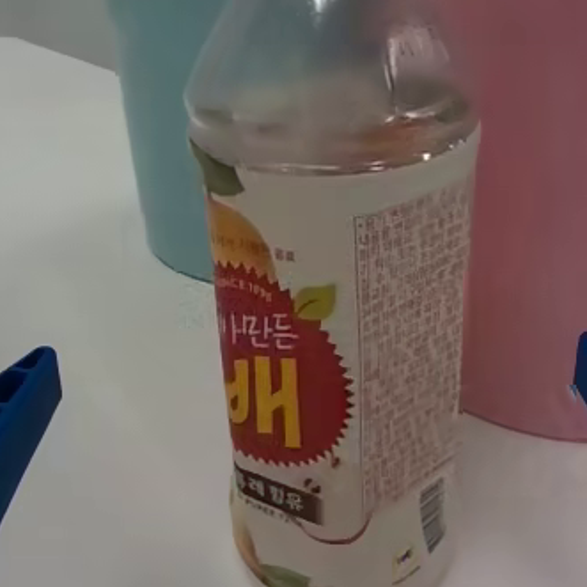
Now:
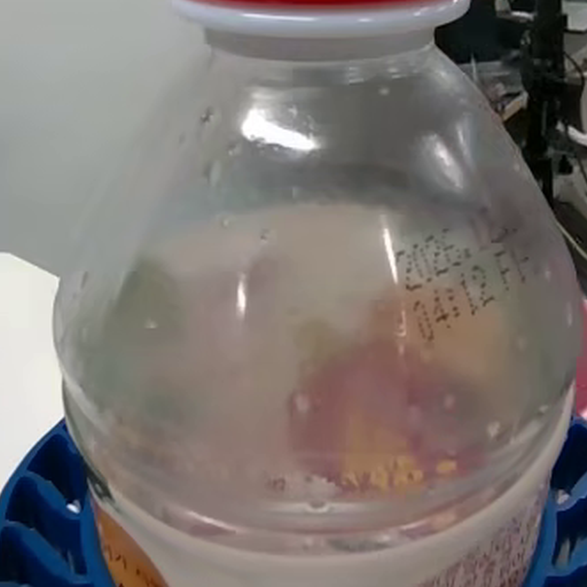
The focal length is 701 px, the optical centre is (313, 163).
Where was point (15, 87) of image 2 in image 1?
out of view
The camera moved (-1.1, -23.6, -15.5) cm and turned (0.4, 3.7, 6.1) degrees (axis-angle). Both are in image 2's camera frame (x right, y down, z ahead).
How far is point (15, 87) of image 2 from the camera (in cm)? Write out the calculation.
Match in image 1: out of view, so can't triangulate
Depth by eye ≈ 153.7 cm
